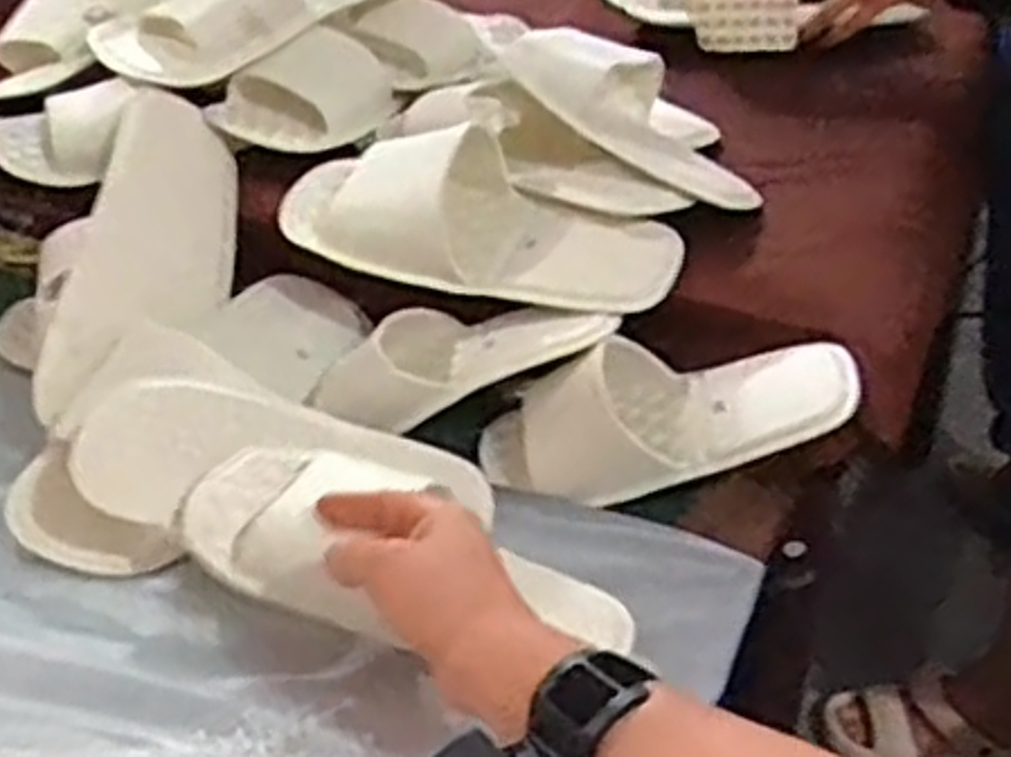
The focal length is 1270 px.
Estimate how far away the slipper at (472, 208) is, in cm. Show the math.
Edge pixels: (291, 185), (683, 262)
True span across the line of sight ≈ 25.8 cm
Span in the image = √((683 − 291)² + (262 − 185)²) = 399 px
Distance = focal length × true span / span in the image = 1270 × 25.8 / 399 = 82.1 cm
